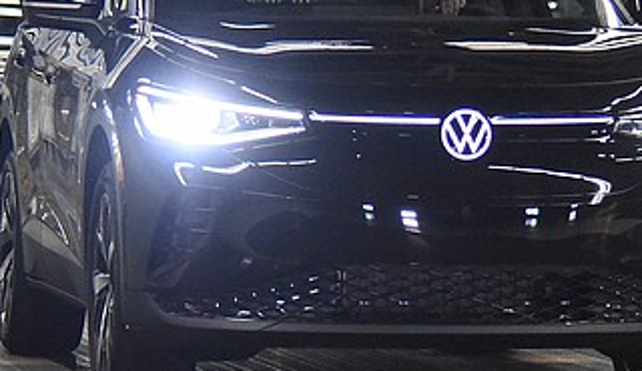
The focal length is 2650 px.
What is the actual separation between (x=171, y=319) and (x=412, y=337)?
0.67 metres

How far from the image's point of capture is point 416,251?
735 cm

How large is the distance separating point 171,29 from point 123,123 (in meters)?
0.49

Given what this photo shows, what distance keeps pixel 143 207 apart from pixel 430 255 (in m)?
0.81

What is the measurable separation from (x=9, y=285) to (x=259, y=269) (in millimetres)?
2655

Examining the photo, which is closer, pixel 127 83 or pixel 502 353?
pixel 127 83

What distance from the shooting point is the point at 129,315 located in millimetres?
7478

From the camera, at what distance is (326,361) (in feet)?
31.5

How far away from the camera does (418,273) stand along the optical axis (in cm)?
737

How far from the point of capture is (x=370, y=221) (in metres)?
7.34

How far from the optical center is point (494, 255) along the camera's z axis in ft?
24.3

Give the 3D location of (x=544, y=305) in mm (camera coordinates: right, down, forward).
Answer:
(627, 337, 7465)

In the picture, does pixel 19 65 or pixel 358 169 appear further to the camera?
pixel 19 65

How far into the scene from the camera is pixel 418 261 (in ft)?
24.1

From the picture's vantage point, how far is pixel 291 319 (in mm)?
7374

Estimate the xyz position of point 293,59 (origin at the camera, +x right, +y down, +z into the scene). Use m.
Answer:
(-0.08, -0.36, 7.58)

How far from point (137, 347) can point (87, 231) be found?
563 millimetres

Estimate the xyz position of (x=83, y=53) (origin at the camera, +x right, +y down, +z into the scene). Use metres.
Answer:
(-0.77, -0.43, 8.57)

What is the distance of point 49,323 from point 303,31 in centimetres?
225

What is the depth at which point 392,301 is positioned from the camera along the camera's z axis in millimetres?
7374
